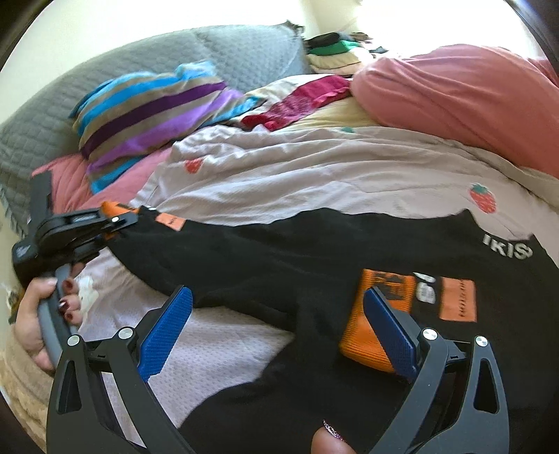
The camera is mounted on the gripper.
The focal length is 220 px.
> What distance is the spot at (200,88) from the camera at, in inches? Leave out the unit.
21.7
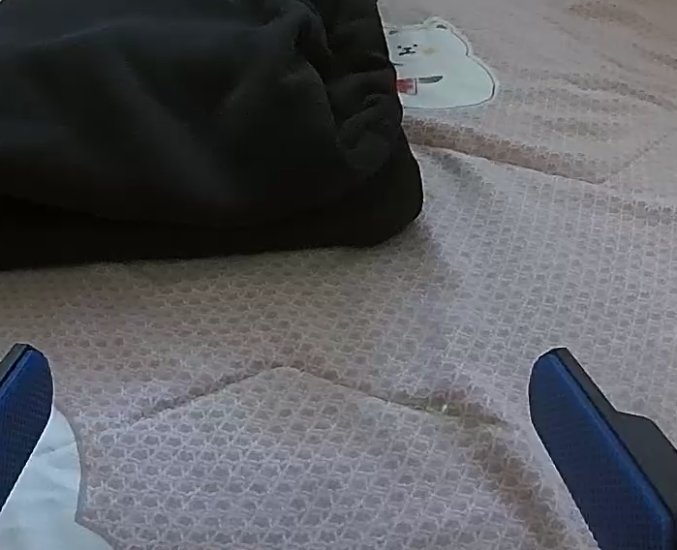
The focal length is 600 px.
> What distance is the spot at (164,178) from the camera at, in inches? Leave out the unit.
7.0
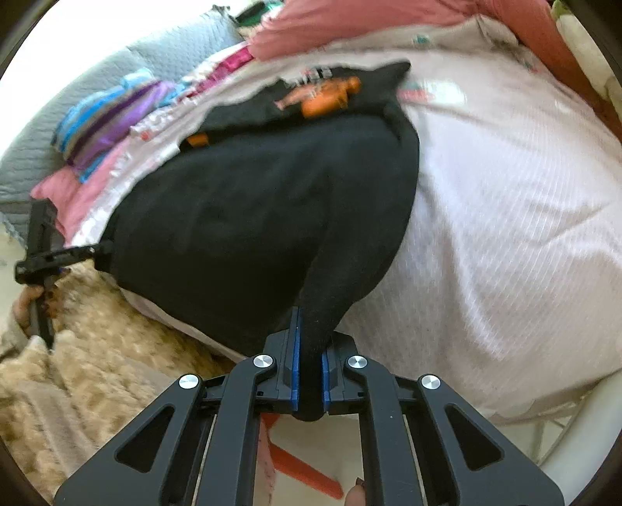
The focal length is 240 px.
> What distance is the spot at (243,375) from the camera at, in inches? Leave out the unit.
2.7
